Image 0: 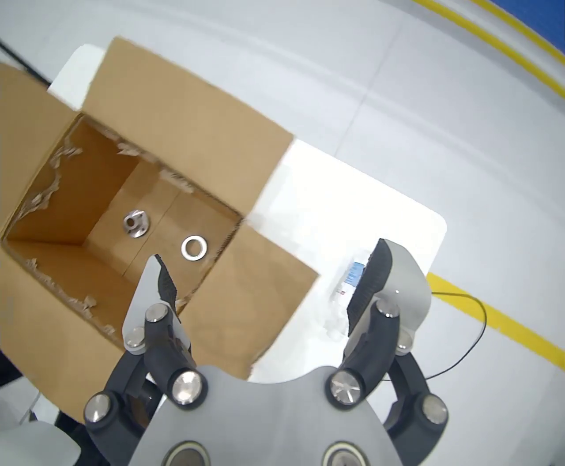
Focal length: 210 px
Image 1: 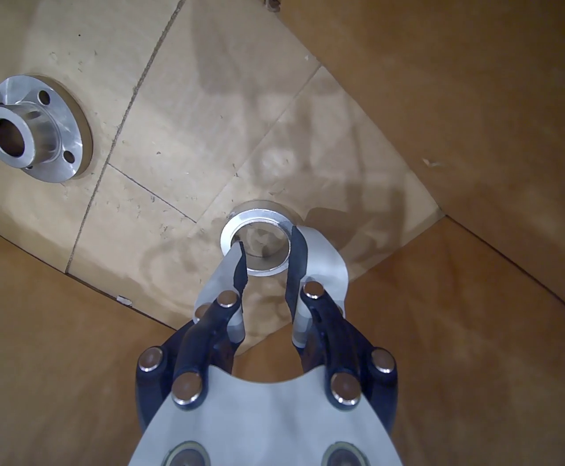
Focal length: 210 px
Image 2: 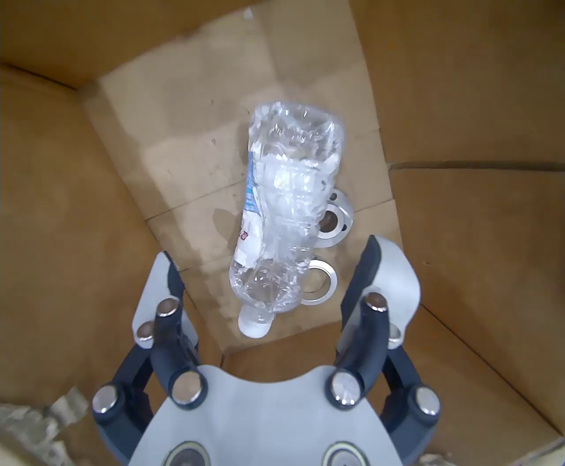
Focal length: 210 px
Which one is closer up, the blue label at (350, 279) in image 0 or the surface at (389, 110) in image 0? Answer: blue label at (350, 279) in image 0
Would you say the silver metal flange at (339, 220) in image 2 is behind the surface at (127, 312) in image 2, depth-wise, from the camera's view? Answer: yes
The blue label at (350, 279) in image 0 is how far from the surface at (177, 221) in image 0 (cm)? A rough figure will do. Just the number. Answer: 36
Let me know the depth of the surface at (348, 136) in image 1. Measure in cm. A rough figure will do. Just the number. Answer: 11
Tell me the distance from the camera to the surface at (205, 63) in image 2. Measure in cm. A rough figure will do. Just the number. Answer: 16
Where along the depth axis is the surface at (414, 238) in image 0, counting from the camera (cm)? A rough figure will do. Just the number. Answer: 44
